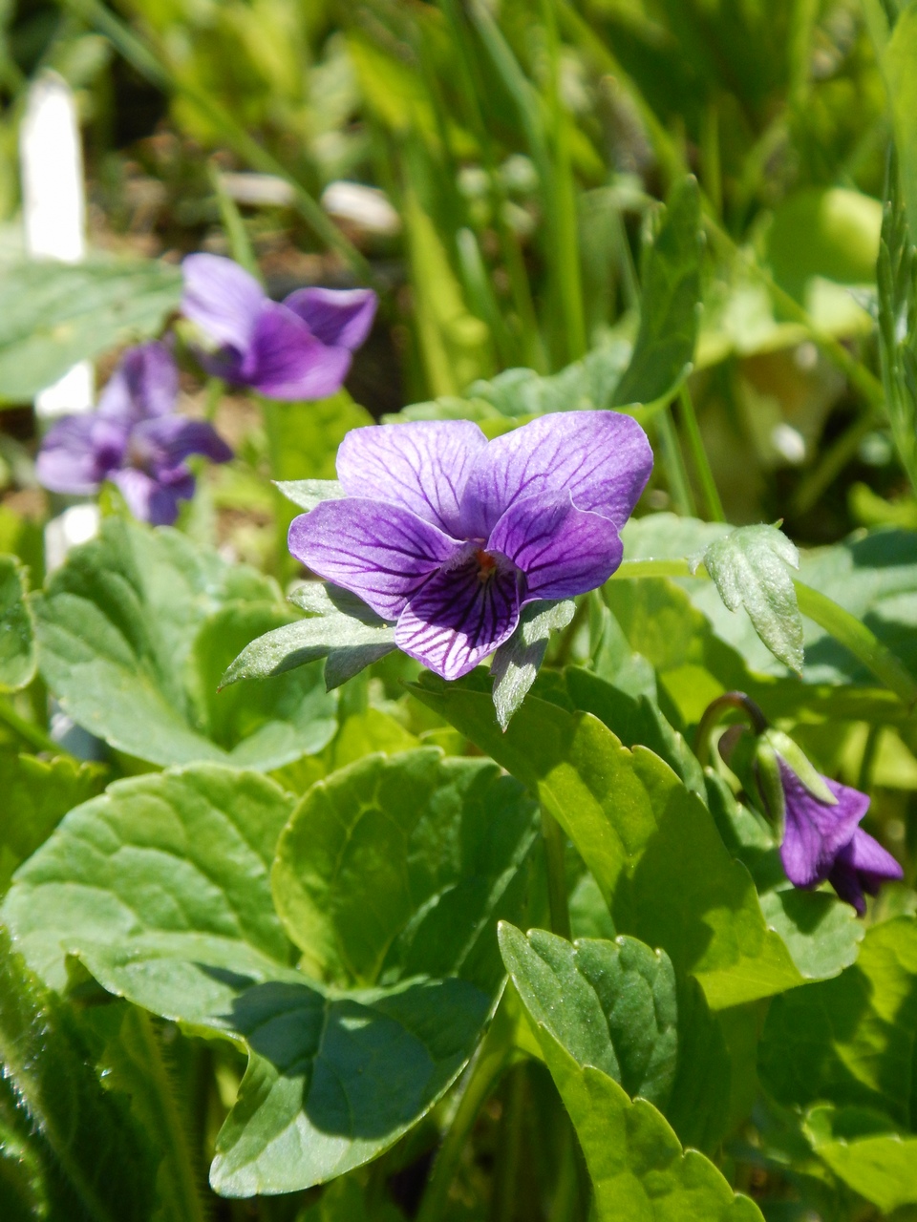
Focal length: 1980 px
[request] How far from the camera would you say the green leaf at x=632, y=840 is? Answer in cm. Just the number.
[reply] 13.3
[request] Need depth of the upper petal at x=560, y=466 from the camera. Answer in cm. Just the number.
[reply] 12.7
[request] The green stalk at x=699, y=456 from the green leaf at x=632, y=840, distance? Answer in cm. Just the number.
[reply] 5.8
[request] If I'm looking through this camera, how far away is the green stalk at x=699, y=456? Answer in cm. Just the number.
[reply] 18.2
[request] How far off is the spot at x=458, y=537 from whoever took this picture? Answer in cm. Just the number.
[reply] 13.4
